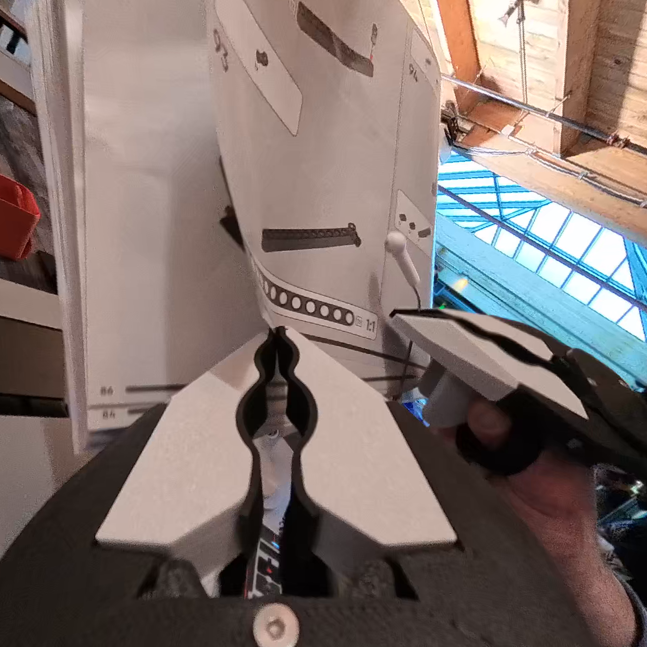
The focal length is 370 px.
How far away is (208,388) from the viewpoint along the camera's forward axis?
0.311ft

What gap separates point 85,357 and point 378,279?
0.482 feet

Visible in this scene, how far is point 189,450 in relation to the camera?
0.247ft

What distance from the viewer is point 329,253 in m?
0.176

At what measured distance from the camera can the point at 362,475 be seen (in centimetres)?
7.3

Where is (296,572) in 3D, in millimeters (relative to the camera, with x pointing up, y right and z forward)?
(-197, -22, 272)

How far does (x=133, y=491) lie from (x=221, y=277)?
0.083m

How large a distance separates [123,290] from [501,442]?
0.193 metres

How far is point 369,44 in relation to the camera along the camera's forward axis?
206mm

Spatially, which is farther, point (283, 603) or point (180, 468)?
point (180, 468)

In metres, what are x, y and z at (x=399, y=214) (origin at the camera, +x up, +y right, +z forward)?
(0.059, 0.041, 0.227)

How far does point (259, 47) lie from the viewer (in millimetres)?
145

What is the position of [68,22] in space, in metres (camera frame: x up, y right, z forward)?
(0.081, -0.070, 0.105)

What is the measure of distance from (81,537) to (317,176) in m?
0.157

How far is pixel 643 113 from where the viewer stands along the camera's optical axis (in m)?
3.742

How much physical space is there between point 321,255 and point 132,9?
100 mm

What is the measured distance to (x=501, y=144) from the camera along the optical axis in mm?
4865

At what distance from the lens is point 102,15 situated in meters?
0.110
